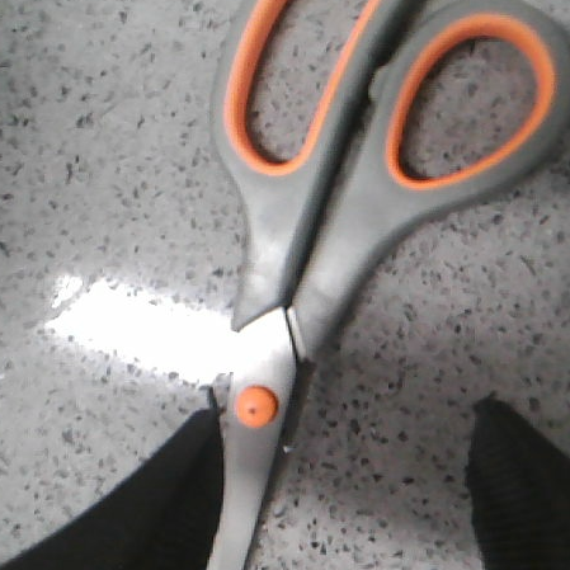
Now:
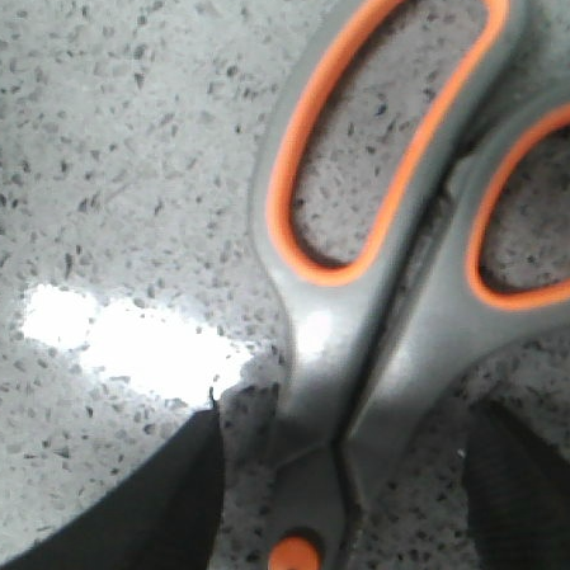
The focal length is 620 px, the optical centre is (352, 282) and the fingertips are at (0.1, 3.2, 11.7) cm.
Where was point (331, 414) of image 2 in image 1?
[281, 284]
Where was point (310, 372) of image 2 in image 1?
[263, 249]
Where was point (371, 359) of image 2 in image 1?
[313, 238]
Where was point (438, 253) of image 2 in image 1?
[364, 144]
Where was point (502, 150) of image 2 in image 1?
[413, 57]
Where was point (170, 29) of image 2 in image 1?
out of view
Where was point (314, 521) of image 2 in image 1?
[271, 379]
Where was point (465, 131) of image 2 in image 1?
[386, 47]
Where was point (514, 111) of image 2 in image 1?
[422, 26]
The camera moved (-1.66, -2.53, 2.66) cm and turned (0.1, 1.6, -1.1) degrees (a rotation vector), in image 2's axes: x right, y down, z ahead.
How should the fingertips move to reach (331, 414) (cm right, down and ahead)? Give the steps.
In image 1: (281, 284)
Lens distortion: small
Without the rotation = (281, 284) rotated by (-0.1, -1.6, 1.1) degrees = (263, 284)
Parallax in y = 284 − 414 = -130 px
Pixels from centre = 284 − 282 = 2 px
Depth = (focal length × move down − pixels from centre × move ahead) / parallax = (620 × (-2.53) − 2 × 2.66) / (-130) = (-1568.6 − 5.32) / (-130) = -1573.92 / (-130) = 12.1 cm
Right of the camera = (x − centre x) × depth / focal length = (331 − 352) × 12.1 / 620 = -0.4 cm
Down from the camera = (y − centre y) × depth / focal length = (414 − 282) × 12.1 / 620 = 2.6 cm
From the fingertips = (right, down, depth) − fingertips = (-0.4, 2.6, 12.1) − (0.1, 3.2, 11.7) = (-0.5, -0.6, 0.4) cm
Is that point where the fingertips would close? maybe
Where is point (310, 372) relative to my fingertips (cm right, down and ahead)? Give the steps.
In image 1: (263, 249)
Lens distortion: small
Without the rotation = (263, 249) rotated by (-0.1, -1.6, 1.1) degrees = (246, 248)
Parallax in y = 248 − 372 = -124 px
Pixels from centre = 248 − 282 = -34 px
Depth = (focal length × move down − pixels from centre × move ahead) / parallax = (620 × (-2.53) − (-34) × 2.66) / (-124) = (-1568.6 − (-90.44)) / (-124) = -1478.16 / (-124) = 11.9 cm
Right of the camera = (x − centre x) × depth / focal length = (310 − 352) × 11.9 / 620 = -0.8 cm
Down from the camera = (y − centre y) × depth / focal length = (372 − 282) × 11.9 / 620 = 1.7 cm
From the fingertips = (right, down, depth) − fingertips = (-0.8, 1.7, 11.9) − (0.1, 3.2, 11.7) = (-0.9, -1.5, 0.2) cm
Is that point where the fingertips would close? maybe
